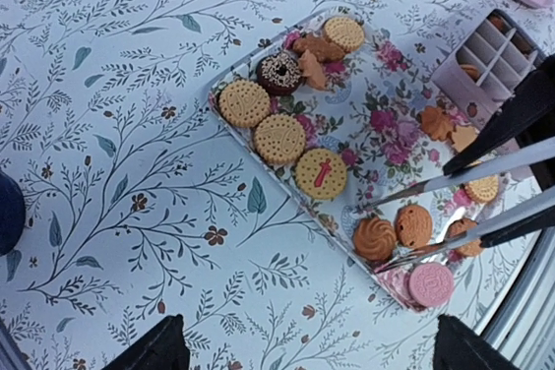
Q1. To set a cup down as far from the orange cookie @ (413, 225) as possible, which side of the image should it go on, right or left?
A1. Left.

Q2. The orange cookie sits toward which compass direction, west or east, if this photo was taken with the camera level and looking north?
A2. East.

